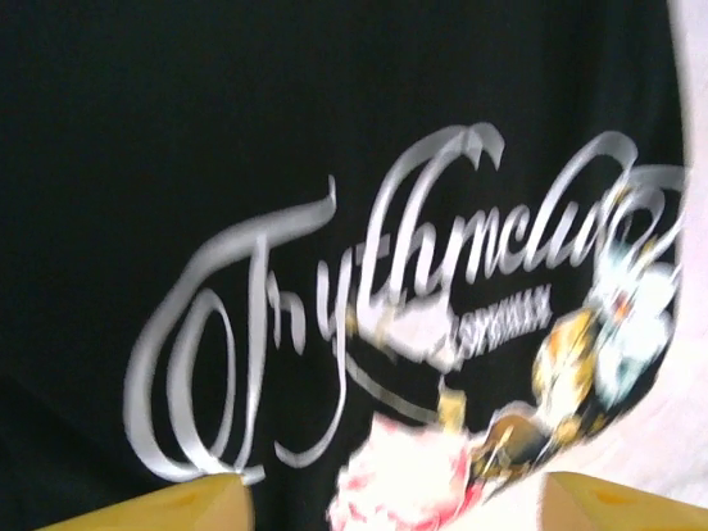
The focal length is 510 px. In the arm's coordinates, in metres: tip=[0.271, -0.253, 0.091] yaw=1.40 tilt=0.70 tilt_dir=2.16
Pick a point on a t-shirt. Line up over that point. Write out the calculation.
T-shirt: pixel (243, 128)
Where the gripper would land: (280, 432)
Offset right in the image ≈ -0.011 m
Offset up in the image ≈ 0.085 m
Image right, in the arm's axes = (cos(yaw), sin(yaw)) = (cos(1.40), sin(1.40)) = (0.170, 0.985)
Image up, in the arm's axes = (-sin(yaw), cos(yaw)) = (-0.985, 0.170)
Move = offset right * image right + offset up * image up = -0.011 * (0.170, 0.985) + 0.085 * (-0.985, 0.170) = (-0.086, 0.004) m
New position = tip + move = (0.271, -0.253) + (-0.086, 0.004) = (0.185, -0.249) m
Length of the move = sqrt((-0.086)^2 + 0.004^2) = 0.086 m
Already lined up (within 0.02 m)? 0.086 >= 0.02, so no
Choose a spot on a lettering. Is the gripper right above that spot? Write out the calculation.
Lettering: pixel (423, 257)
Where the gripper would land: (280, 432)
Offset right in the image ≈ 0.046 m
Offset up in the image ≈ 0.053 m
Image right, in the arm's axes = (cos(yaw), sin(yaw)) = (cos(1.40), sin(1.40)) = (0.170, 0.985)
Image up, in the arm's axes = (-sin(yaw), cos(yaw)) = (-0.985, 0.170)
Move = offset right * image right + offset up * image up = 0.046 * (0.170, 0.985) + 0.053 * (-0.985, 0.170) = (-0.044, 0.054) m
New position = tip + move = (0.271, -0.253) + (-0.044, 0.054) = (0.227, -0.199) m
Length of the move = sqrt((-0.044)^2 + 0.054^2) = 0.070 m
Lined up (within 0.02 m)? 0.070 >= 0.02, so no
